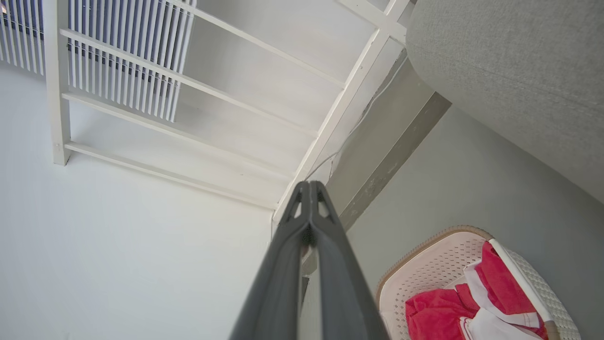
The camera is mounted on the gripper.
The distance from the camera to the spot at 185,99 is 948 mm.
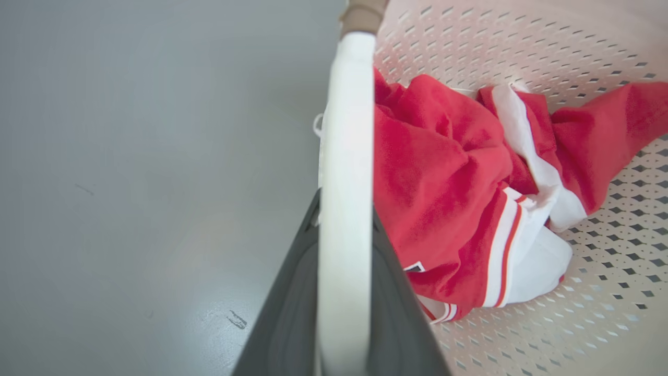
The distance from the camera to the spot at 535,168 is 188 mm.
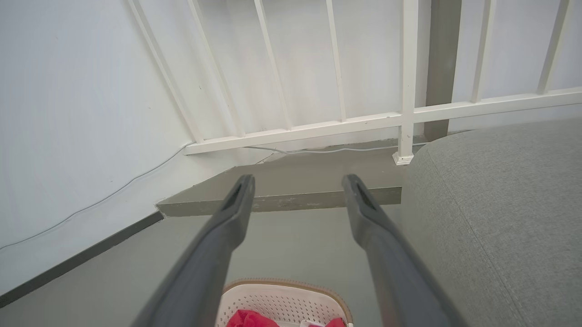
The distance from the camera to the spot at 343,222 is 708 mm.
